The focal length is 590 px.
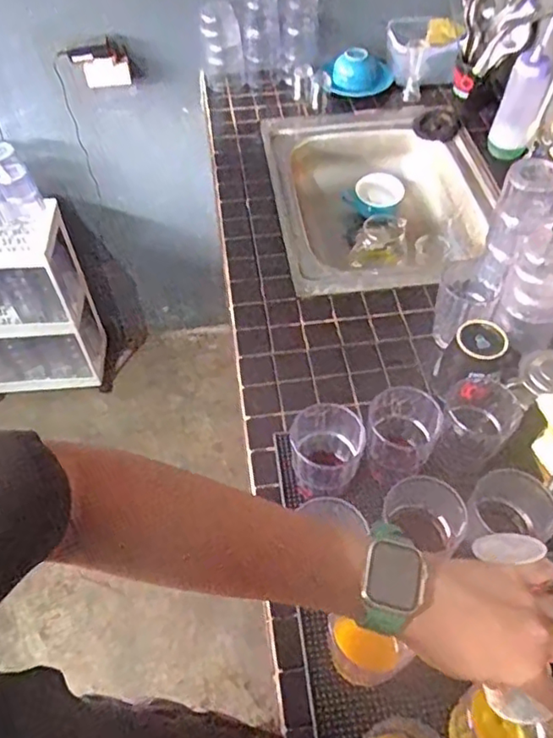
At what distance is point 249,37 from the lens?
4.141 ft

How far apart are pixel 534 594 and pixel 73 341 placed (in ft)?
5.086

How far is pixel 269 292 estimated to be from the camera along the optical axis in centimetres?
92.9

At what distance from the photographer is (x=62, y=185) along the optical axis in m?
1.556

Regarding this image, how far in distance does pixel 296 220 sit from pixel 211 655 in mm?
1047

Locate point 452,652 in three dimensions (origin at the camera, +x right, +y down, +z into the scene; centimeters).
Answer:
(11.6, 18.7, 38.7)

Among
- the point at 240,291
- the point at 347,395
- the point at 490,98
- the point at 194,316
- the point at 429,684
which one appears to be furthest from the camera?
the point at 194,316

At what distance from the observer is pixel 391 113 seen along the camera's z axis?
125.1 cm

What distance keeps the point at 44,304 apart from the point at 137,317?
448 millimetres

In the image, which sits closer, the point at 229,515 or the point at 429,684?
the point at 229,515

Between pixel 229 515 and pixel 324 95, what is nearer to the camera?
pixel 229 515

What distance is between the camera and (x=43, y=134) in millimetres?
1452

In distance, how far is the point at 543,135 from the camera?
3.515 feet

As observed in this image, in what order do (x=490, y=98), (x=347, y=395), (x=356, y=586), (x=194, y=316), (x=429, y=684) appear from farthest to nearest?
(x=194, y=316)
(x=490, y=98)
(x=347, y=395)
(x=429, y=684)
(x=356, y=586)

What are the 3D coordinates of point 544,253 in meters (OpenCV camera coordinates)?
(0.362, -0.156, 0.790)

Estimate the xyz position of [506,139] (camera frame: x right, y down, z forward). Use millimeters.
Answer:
(432, -432, 1102)

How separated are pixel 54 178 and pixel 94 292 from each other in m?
0.435

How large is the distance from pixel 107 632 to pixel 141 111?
128.3cm

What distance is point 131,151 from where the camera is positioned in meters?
1.528

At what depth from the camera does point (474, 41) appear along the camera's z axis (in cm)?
120.0

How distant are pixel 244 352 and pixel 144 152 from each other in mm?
928

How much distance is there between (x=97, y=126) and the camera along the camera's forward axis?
4.721 ft

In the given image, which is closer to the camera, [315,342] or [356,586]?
[356,586]
